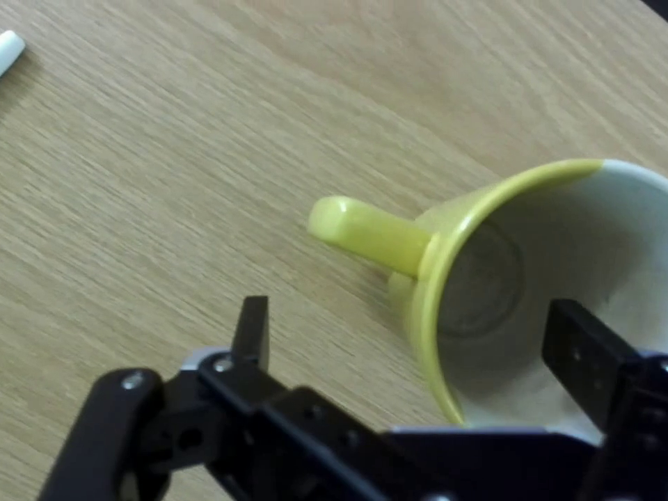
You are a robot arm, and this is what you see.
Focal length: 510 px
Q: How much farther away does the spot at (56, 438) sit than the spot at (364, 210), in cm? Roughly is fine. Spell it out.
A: eight centimetres
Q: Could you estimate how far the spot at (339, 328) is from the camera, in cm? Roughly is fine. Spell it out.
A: twenty-five centimetres
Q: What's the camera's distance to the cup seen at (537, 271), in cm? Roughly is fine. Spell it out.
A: twenty-five centimetres
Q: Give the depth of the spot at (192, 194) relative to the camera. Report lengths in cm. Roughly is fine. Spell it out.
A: twenty-three centimetres
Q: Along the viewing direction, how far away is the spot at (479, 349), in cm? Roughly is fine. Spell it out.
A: twenty-five centimetres
